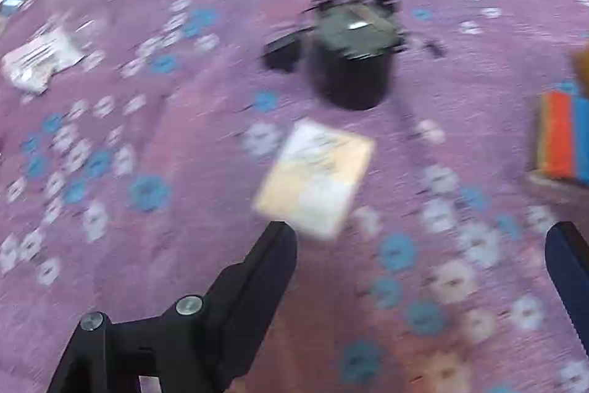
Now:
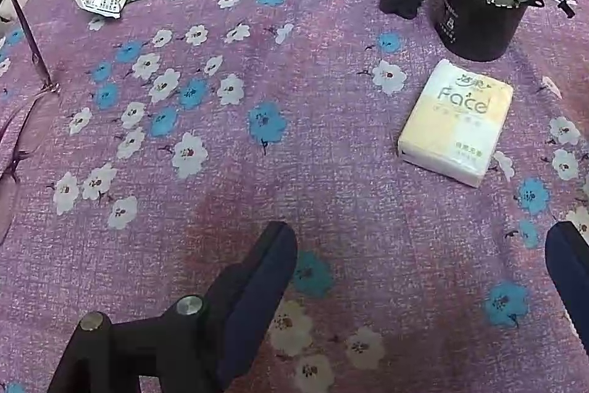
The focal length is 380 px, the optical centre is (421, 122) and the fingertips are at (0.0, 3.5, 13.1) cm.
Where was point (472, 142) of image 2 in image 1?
[320, 204]
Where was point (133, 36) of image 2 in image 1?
[55, 108]
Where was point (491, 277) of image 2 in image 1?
[345, 338]
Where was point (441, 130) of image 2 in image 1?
[289, 196]
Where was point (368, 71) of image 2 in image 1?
[243, 133]
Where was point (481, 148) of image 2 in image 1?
[331, 210]
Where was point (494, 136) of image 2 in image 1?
[345, 196]
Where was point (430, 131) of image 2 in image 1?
[279, 197]
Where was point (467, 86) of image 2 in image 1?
[320, 147]
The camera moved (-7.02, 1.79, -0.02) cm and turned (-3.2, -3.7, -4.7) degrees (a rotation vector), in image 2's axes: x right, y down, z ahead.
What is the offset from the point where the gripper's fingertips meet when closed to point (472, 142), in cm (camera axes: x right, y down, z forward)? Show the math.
In image 1: (320, 204)
Lens distortion: small
Corrected for the turn = (320, 204) rotated by (3.2, 3.7, 4.7) degrees = (341, 174)
Disparity in x = 341 − 472 = -131 px
Pixels from centre = 341 − 421 = -80 px
Depth = (focal length × move right − pixels from centre × move ahead) ÷ disparity = (380 × (-7.02) − (-80) × (-0.02)) ÷ (-131) = (-2667.6 − 1.6) ÷ (-131) = -2669.2 ÷ (-131) = 20.4 cm
Right of the camera = (x − centre x) × depth ÷ focal length = (472 − 421) × 20.4 ÷ 380 = 2.7 cm
Down from the camera = (y − centre y) × depth ÷ focal length = (142 − 122) × 20.4 ÷ 380 = 1.1 cm
Offset = (right, down, depth) − fingertips = (2.7, 1.1, 20.4) − (0.0, 3.5, 13.1) = (2.7, -2.4, 7.3) cm
Would the fingertips close on that exact spot? no
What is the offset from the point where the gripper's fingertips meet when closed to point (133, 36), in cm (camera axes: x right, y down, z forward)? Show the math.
In image 1: (55, 108)
Lens distortion: too large to triangulate
Depth ≈ 22.5 cm
Right of the camera ≈ -22.3 cm
Down from the camera ≈ -6.7 cm
Offset = (right, down, depth) − fingertips = (-22.3, -6.7, 22.5) − (0.0, 3.5, 13.1) = (-22.3, -10.2, 9.4) cm
Would the fingertips close on that exact spot? no
